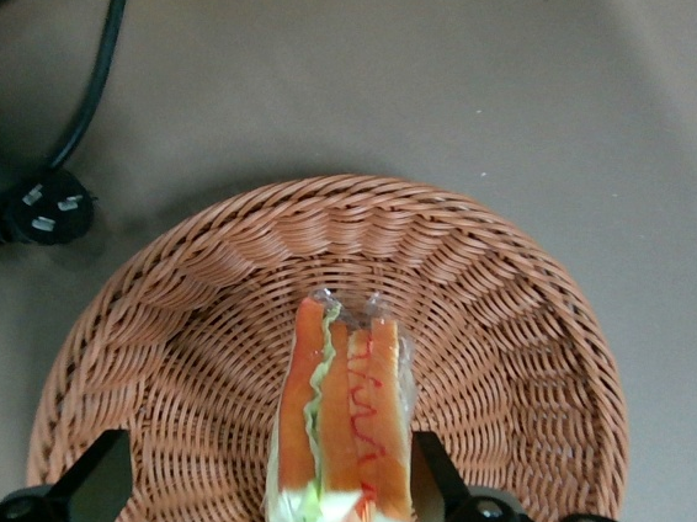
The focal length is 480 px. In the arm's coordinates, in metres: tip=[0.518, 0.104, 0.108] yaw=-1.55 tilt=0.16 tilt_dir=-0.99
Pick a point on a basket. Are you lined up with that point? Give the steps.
Basket: at (159, 305)
Going straight down, the gripper lands at: (270, 414)
Offset right in the picture ~ -0.049 m
Offset up in the picture ~ 0.038 m
Picture right, in the arm's axes = (cos(yaw), sin(yaw)) = (cos(-1.55), sin(-1.55)) = (0.021, -1.000)
Picture up, in the arm's axes = (-sin(yaw), cos(yaw)) = (1.000, 0.021)
Move = offset right * picture right + offset up * picture up = -0.049 * (0.021, -1.000) + 0.038 * (1.000, 0.021) = (0.037, 0.050) m
Target = tip + move = (0.518, 0.104) + (0.037, 0.050) = (0.555, 0.154) m
Length of the move = sqrt(0.037**2 + 0.050**2) = 0.062 m
Lined up (within 0.02 m)? 0.062 >= 0.02, so no
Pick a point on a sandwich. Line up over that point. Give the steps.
Sandwich: at (342, 429)
Going straight down, the gripper lands at: (270, 414)
Offset right in the picture ~ 0.026 m
Offset up in the picture ~ -0.001 m
Picture right, in the arm's axes = (cos(yaw), sin(yaw)) = (cos(-1.55), sin(-1.55)) = (0.021, -1.000)
Picture up, in the arm's axes = (-sin(yaw), cos(yaw)) = (1.000, 0.021)
Move = offset right * picture right + offset up * picture up = 0.026 * (0.021, -1.000) + (-0.001) * (1.000, 0.021) = (0.000, -0.026) m
Target = tip + move = (0.518, 0.104) + (0.000, -0.026) = (0.518, 0.078) m
Length of the move = sqrt(0.000**2 + (-0.026)**2) = 0.026 m
Lined up to begin with (within 0.02 m)? 0.026 >= 0.02, so no
